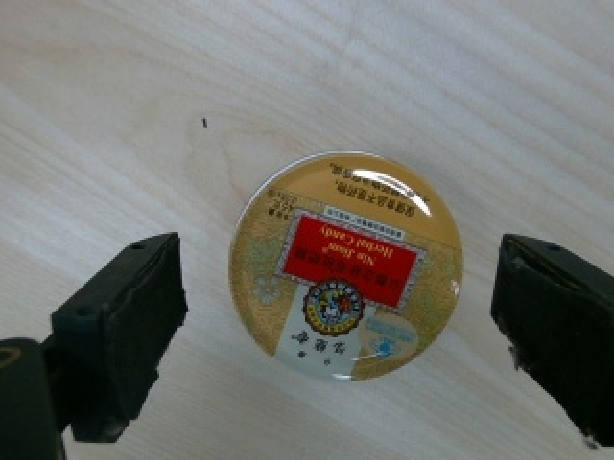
Question: Before I do anything, I need to know how wide the round candy tin at (344, 267) is. Measure in metres. Leave out the unit.
Answer: 0.068

Question: the depth at the round candy tin at (344, 267)? Measure in metres. Leave out the unit.
Answer: 0.123

